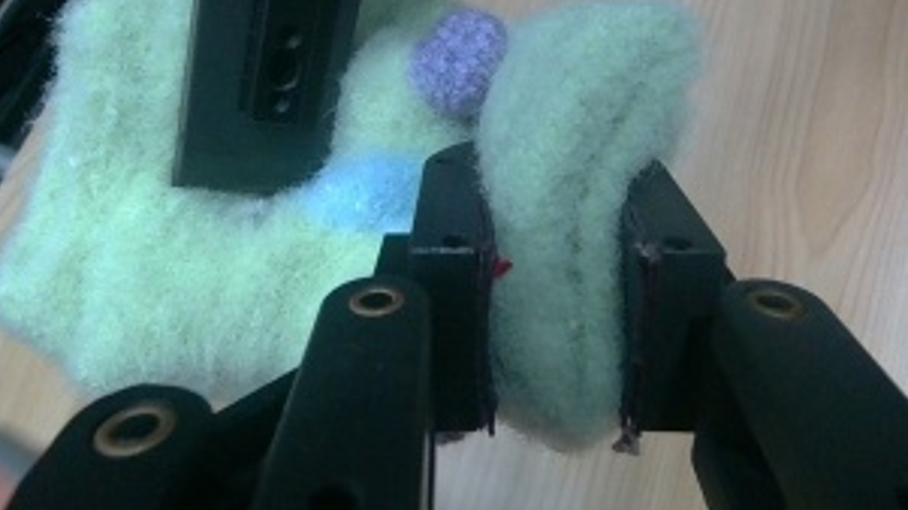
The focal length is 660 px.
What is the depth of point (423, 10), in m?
0.112
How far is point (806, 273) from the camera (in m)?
0.215
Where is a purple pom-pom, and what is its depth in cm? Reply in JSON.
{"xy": [460, 49], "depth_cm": 10.0}
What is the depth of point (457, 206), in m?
0.082
